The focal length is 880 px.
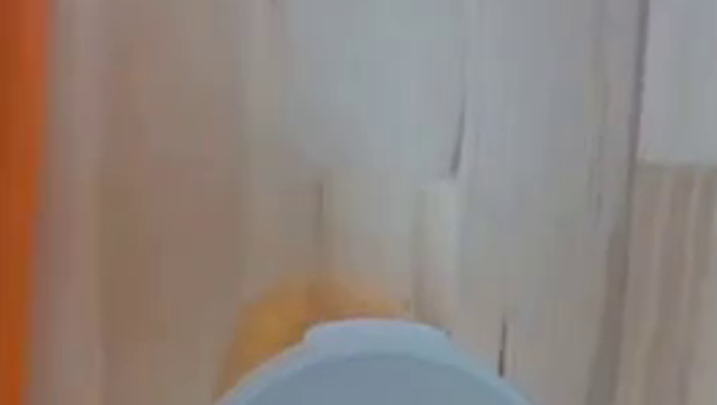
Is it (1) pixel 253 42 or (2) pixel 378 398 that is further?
(1) pixel 253 42

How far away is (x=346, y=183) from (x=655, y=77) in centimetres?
8.0

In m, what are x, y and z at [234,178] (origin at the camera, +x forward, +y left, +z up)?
(0.214, 0.030, 0.006)

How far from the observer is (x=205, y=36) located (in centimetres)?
21.2

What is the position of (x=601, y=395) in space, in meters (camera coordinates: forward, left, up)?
(0.229, -0.062, -0.050)

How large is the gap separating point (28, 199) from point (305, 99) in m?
0.08

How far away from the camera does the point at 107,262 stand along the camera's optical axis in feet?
0.69

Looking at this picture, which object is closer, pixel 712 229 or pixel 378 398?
pixel 378 398

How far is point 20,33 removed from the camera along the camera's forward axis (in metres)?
0.15

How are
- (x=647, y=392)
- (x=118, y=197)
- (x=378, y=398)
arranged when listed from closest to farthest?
(x=378, y=398) → (x=118, y=197) → (x=647, y=392)

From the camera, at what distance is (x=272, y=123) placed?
21.5 centimetres

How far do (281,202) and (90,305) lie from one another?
53mm

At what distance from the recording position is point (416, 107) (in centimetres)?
22.0

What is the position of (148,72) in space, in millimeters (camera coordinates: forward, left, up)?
(210, 50, 30)

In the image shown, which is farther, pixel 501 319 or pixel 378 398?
pixel 501 319

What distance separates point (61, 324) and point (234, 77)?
0.07 m

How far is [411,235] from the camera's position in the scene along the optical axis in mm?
220

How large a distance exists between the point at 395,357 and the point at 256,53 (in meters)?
0.13

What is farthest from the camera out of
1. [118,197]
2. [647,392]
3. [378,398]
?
[647,392]

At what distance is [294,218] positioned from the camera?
0.22 meters

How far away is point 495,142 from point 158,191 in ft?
0.27

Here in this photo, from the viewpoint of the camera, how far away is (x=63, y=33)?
0.21 meters

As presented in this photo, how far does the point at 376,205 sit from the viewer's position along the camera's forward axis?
219 millimetres
